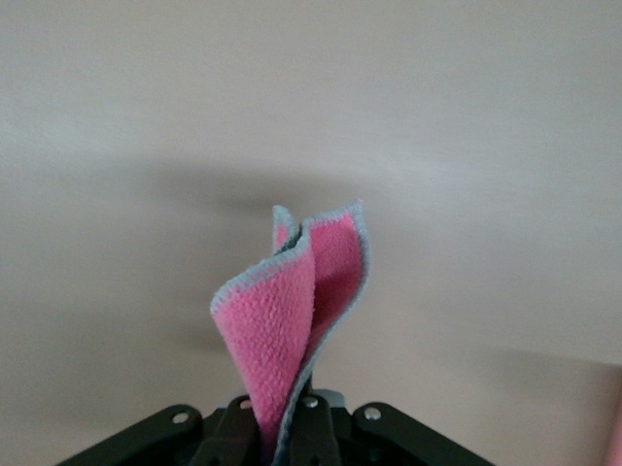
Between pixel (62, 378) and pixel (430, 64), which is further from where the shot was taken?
Pixel (62, 378)
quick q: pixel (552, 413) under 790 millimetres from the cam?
Yes
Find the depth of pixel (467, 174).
Approximately 332 millimetres
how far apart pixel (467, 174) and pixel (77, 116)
Approximately 360 millimetres
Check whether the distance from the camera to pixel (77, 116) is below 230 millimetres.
No
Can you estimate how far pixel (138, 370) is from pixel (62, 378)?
Approximately 82 millimetres
